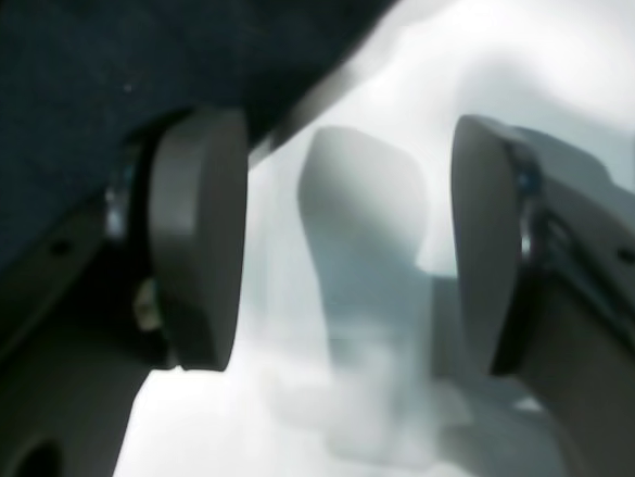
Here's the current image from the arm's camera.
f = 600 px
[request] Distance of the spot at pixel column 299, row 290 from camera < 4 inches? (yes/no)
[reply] No
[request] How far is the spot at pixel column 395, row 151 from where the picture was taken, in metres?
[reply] Around 0.149 metres
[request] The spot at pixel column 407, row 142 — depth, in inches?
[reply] Around 5.8 inches
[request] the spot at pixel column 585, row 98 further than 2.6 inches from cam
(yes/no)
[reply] Yes
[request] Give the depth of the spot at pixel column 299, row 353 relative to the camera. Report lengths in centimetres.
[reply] Around 16.9 centimetres
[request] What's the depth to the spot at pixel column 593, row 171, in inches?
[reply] Around 5.5 inches
